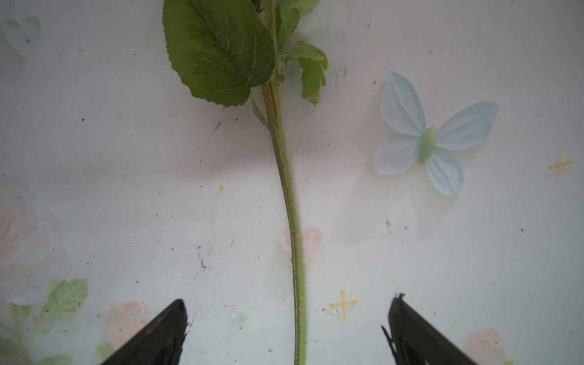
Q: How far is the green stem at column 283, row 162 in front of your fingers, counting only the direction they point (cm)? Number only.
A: 11
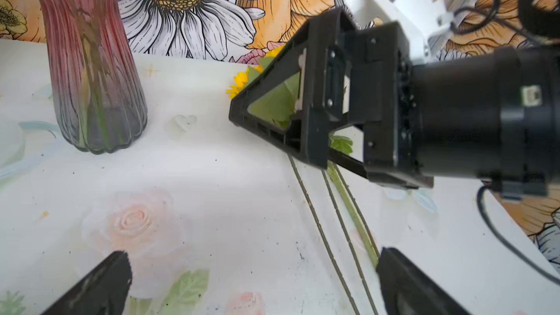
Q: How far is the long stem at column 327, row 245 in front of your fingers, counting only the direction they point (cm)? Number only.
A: 15
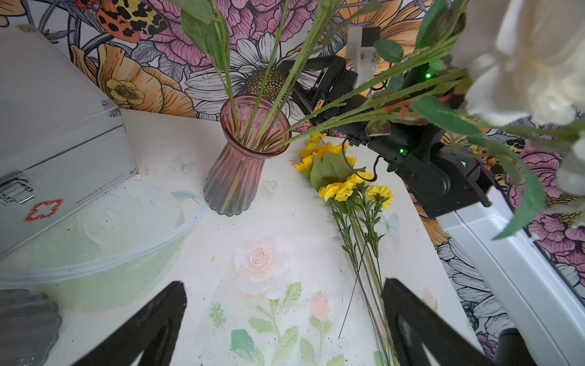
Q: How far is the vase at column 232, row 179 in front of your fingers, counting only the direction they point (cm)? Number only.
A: 23
